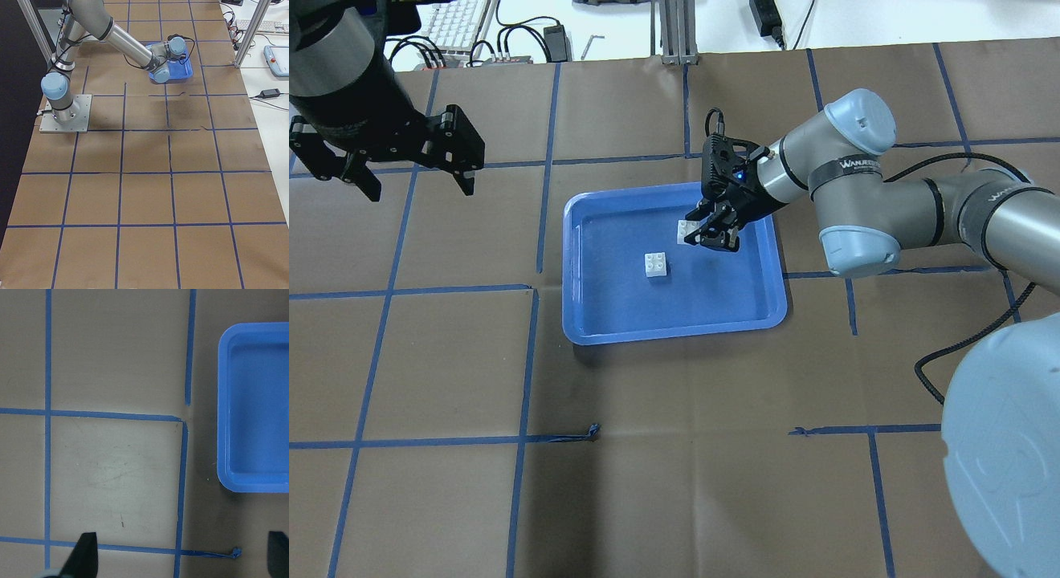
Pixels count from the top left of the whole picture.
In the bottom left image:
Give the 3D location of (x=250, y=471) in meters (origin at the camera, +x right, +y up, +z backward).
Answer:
(0.183, -0.066, -0.470)

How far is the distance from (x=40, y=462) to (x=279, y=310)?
48.2cm

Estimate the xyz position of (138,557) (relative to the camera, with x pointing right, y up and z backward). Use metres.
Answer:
(-0.011, -0.226, -0.511)

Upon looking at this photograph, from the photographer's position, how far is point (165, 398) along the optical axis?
0.48 meters

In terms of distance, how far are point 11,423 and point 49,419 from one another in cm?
7.1

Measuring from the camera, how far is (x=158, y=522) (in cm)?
50.0

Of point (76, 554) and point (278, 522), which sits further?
point (278, 522)

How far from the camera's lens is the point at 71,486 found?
1.679 feet

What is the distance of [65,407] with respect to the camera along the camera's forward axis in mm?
498

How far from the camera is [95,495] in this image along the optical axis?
1.668ft

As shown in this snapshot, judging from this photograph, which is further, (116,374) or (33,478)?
(33,478)

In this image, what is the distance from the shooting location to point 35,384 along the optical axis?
0.50 m

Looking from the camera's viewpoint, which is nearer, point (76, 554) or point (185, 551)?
point (76, 554)

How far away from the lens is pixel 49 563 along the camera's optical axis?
53.3 cm

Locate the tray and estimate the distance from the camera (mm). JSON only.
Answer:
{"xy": [281, 458], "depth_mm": 461}

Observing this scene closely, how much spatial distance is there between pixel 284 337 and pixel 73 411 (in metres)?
0.37

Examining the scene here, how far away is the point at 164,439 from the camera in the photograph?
1.586ft

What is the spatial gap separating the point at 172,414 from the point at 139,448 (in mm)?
84
